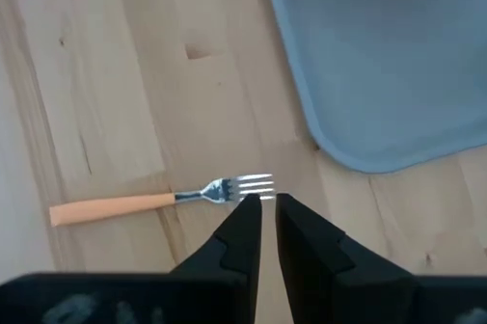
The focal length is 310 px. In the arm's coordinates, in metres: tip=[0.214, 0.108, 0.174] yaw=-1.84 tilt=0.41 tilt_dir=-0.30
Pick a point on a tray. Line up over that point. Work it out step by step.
Tray: pixel (414, 91)
Where the gripper would land: (250, 185)
Error right in the picture ≈ 0.165 m
Error up in the picture ≈ 0.095 m
Picture right, in the arm's axes = (cos(yaw), sin(yaw)) = (cos(-1.84), sin(-1.84)) = (-0.266, -0.964)
Picture up, in the arm's axes = (-sin(yaw), cos(yaw)) = (0.964, -0.266)
Move = error right * picture right + error up * picture up = 0.165 * (-0.266, -0.964) + 0.095 * (0.964, -0.266) = (0.048, -0.184) m
New position = tip + move = (0.214, 0.108) + (0.048, -0.184) = (0.262, -0.076) m
Length of the move = sqrt(0.048^2 + (-0.184)^2) = 0.190 m
Lined up before moving (within 0.02 m)? 0.190 >= 0.02, so no
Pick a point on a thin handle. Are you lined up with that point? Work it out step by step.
Thin handle: pixel (93, 209)
Where the gripper would land: (250, 185)
Error right in the picture ≈ -0.141 m
Error up in the picture ≈ -0.021 m
Picture right, in the arm's axes = (cos(yaw), sin(yaw)) = (cos(-1.84), sin(-1.84)) = (-0.266, -0.964)
Picture up, in the arm's axes = (-sin(yaw), cos(yaw)) = (0.964, -0.266)
Move = error right * picture right + error up * picture up = -0.141 * (-0.266, -0.964) + (-0.021) * (0.964, -0.266) = (0.017, 0.142) m
New position = tip + move = (0.214, 0.108) + (0.017, 0.142) = (0.231, 0.250) m
Length of the move = sqrt(0.017^2 + 0.142^2) = 0.143 m
Lined up (within 0.02 m)? 0.143 >= 0.02, so no
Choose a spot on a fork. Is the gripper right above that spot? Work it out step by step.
Fork: pixel (224, 190)
Where the gripper would land: (250, 185)
Error right in the picture ≈ -0.025 m
Error up in the picture ≈ -0.004 m
Picture right, in the arm's axes = (cos(yaw), sin(yaw)) = (cos(-1.84), sin(-1.84)) = (-0.266, -0.964)
Picture up, in the arm's axes = (-sin(yaw), cos(yaw)) = (0.964, -0.266)
Move = error right * picture right + error up * picture up = -0.025 * (-0.266, -0.964) + (-0.004) * (0.964, -0.266) = (0.003, 0.025) m
New position = tip + move = (0.214, 0.108) + (0.003, 0.025) = (0.217, 0.133) m
Length of the move = sqrt(0.003^2 + 0.025^2) = 0.025 m
Lined up (within 0.02 m)? 0.025 >= 0.02, so no
